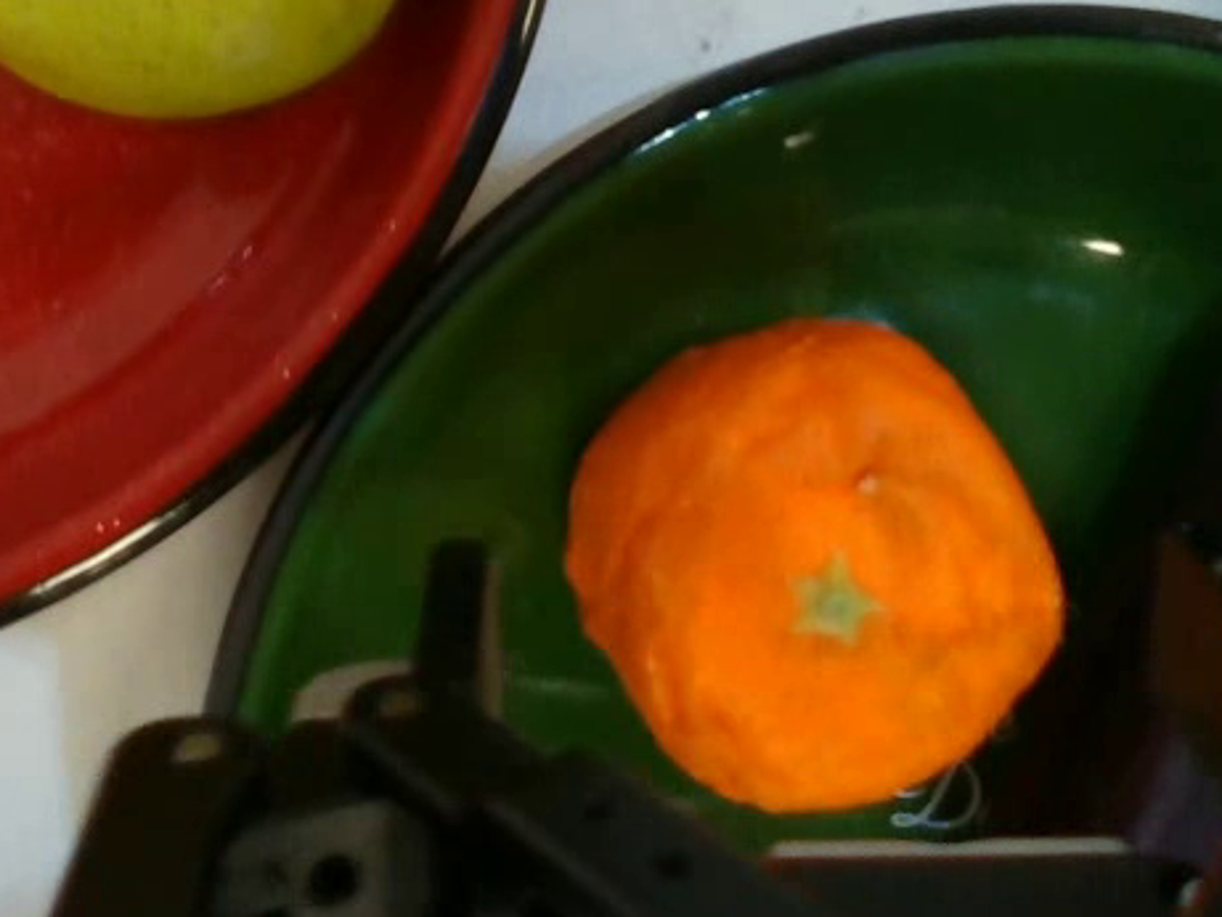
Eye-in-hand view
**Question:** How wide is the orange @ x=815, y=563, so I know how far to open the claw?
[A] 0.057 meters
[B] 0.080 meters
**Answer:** A

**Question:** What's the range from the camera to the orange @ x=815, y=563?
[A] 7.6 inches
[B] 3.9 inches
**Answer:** A

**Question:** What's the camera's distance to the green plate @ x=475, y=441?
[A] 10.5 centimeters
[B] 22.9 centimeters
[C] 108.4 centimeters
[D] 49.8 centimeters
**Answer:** B

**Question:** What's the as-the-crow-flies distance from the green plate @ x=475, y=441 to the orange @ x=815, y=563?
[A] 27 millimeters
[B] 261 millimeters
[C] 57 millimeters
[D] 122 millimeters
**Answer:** C

